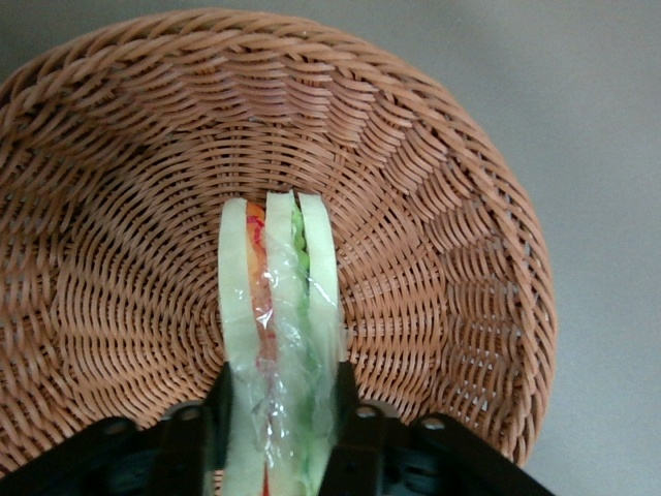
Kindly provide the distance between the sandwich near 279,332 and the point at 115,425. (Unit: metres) 0.068 meters
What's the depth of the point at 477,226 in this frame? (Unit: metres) 0.187 meters
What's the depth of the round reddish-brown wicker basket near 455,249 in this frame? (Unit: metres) 0.206 meters
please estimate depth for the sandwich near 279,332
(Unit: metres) 0.162 meters
